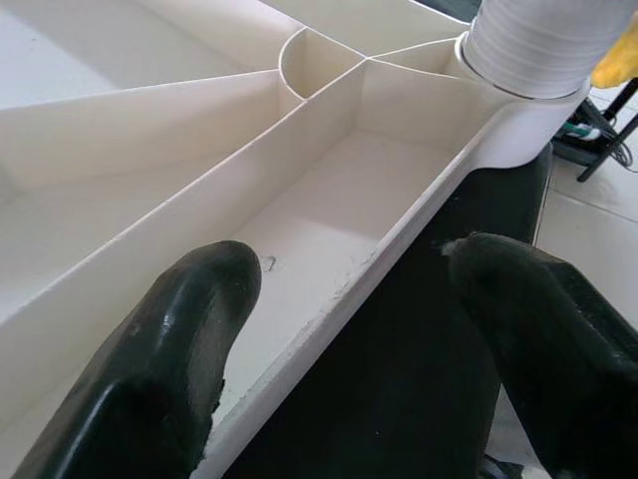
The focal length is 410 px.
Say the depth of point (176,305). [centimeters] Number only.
6.5
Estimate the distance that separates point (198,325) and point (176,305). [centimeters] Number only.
0.5
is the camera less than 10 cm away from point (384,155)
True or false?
false
